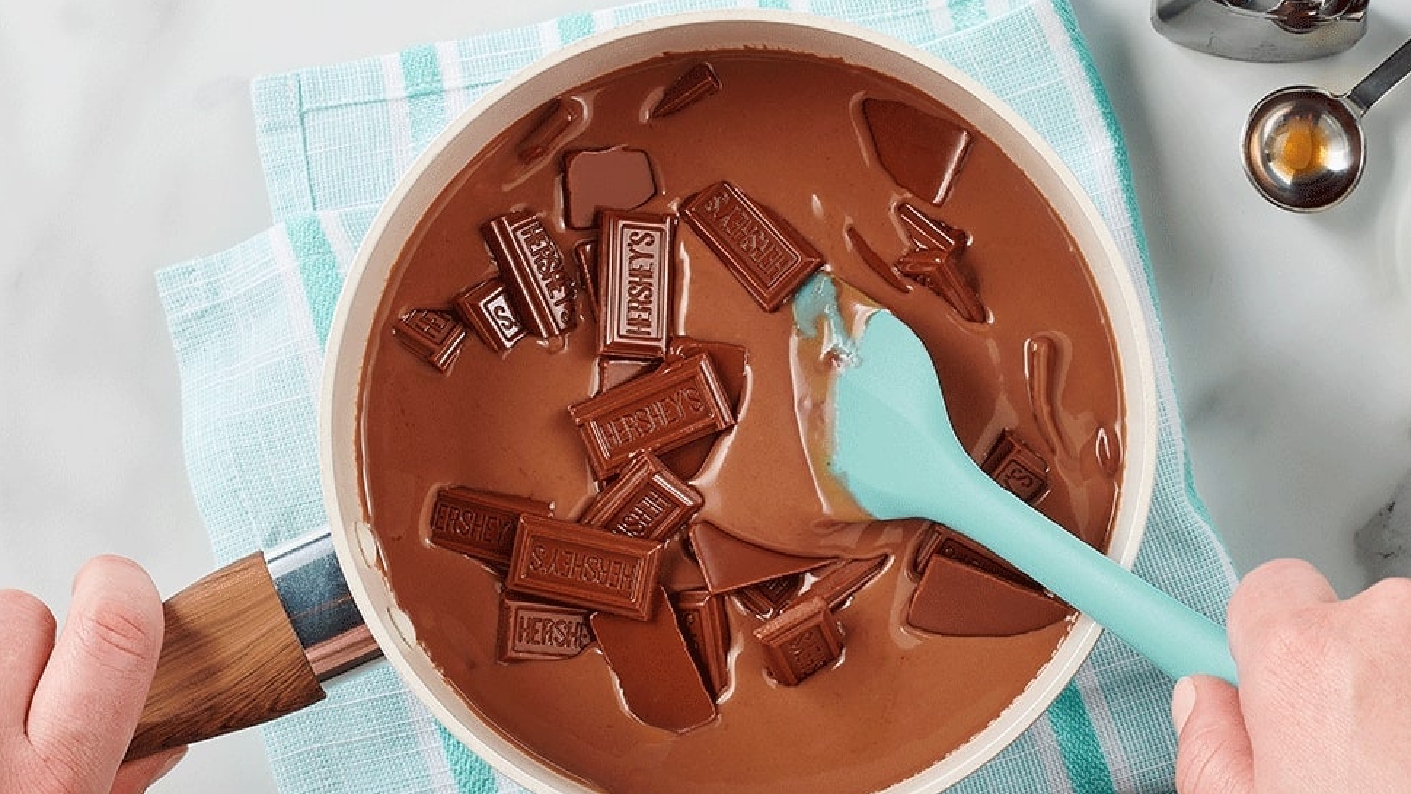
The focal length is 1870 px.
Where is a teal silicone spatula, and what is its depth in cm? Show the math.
Pixel: (944, 485)
Endpoints: (795, 318), (1232, 681)
Span in the image = √((1232 - 795)² + (681 - 318)²) = 568 px
Real span ≈ 12.3 cm
Distance = focal length × real span / span in the image = 1870 × 12.3 / 568 = 40.5 cm
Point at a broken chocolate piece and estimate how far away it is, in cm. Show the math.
Pixel: (651, 413)
Endpoints: (583, 442), (721, 386)
Span in the image = √((721 - 583)² + (442 - 386)²) = 149 px
Real span ≈ 3.3 cm
Distance = focal length × real span / span in the image = 1870 × 3.3 / 149 = 41.4 cm
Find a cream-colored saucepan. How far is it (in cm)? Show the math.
Pixel: (341, 577)
Endpoints: (131, 749), (1079, 190)
Span in the image = √((1079 - 131)² + (749 - 190)²) = 1101 px
Real span ≈ 23.7 cm
Distance = focal length × real span / span in the image = 1870 × 23.7 / 1101 = 40.3 cm
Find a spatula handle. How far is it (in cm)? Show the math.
Pixel: (1088, 577)
Endpoints: (950, 488), (1234, 675)
Span in the image = √((1234 - 950)² + (675 - 488)²) = 340 px
Real span ≈ 7.0 cm
Distance = focal length × real span / span in the image = 1870 × 7.0 / 340 = 38.5 cm
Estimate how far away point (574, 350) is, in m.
0.420
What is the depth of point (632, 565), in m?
0.415
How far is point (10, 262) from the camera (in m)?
0.522
